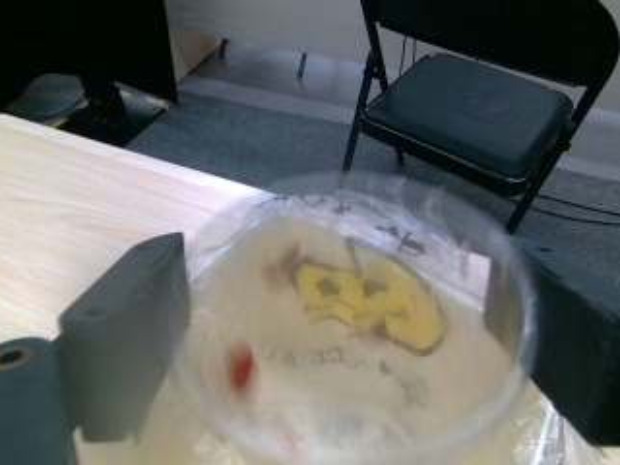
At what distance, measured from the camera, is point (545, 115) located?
978 millimetres

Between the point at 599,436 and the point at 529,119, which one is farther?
the point at 529,119

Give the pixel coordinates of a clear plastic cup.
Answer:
(355,320)

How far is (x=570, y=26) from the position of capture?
71.5 centimetres

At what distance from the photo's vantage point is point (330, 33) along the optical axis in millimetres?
1565

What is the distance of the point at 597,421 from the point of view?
0.07 meters

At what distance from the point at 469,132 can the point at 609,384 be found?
3.086ft

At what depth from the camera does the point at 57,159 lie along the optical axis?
0.48 m

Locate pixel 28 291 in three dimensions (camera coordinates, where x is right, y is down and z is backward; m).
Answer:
(-0.247, 0.052, -0.361)

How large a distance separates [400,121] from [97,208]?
27.80 inches

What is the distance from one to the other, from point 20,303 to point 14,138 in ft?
0.83

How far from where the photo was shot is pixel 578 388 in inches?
2.93

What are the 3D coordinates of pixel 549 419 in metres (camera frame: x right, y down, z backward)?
(0.167, 0.130, -0.296)

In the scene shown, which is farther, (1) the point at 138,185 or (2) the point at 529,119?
(2) the point at 529,119

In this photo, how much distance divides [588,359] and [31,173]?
536mm

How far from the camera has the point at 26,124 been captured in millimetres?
520

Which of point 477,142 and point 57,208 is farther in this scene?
point 477,142

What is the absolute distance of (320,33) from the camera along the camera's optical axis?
157.7 cm
